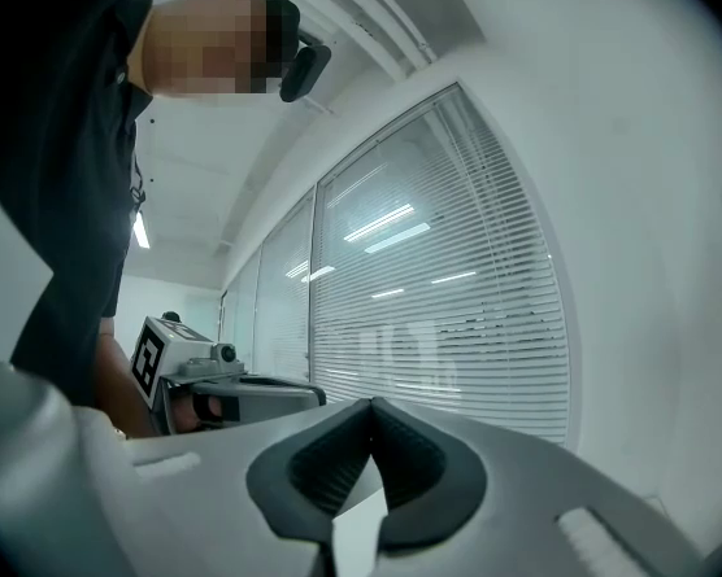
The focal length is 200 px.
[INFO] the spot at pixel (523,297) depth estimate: 429 millimeters.
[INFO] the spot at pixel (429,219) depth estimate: 684 millimeters.
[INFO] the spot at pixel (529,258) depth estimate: 432 millimeters.
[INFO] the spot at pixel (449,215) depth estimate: 626 millimeters.
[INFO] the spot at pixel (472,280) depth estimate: 542 millimeters.
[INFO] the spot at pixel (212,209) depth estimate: 2749 millimeters.
